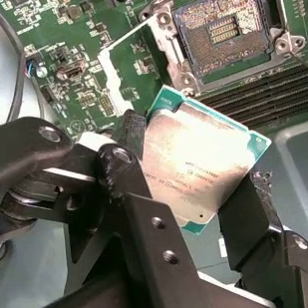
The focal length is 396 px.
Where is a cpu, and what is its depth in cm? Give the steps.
Location: (198, 167)
Edges: (145, 140), (235, 187)
Span in pixels = sqrt((235 - 145)^2 + (187 - 140)^2) = 102 px
Real span: about 3.9 cm
Distance = focal length * real span / span in pixels = 396 * 3.9 / 102 = 15.1 cm
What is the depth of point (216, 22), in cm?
26.8
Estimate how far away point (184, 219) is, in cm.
15.5
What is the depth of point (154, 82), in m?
0.298
